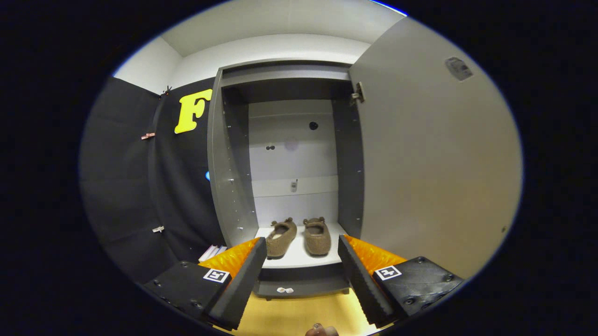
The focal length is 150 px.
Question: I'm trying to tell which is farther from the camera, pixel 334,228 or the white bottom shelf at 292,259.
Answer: pixel 334,228

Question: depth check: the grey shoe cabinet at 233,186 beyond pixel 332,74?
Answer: yes

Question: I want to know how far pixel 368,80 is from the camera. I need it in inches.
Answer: 10.1 inches

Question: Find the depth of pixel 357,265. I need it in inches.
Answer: 3.4 inches

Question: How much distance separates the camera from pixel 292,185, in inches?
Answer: 23.9 inches

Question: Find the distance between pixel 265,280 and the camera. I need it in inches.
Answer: 17.5 inches

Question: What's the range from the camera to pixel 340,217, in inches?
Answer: 22.9 inches

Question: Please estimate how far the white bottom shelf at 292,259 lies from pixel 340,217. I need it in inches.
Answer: 11.4 inches

